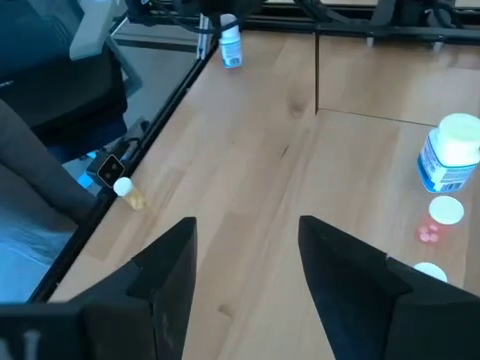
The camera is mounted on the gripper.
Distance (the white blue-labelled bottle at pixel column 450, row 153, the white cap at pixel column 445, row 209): 6.0 cm.
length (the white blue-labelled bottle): 9.0 cm.
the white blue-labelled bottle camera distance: 31.5 cm.
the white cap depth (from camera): 29.5 cm.
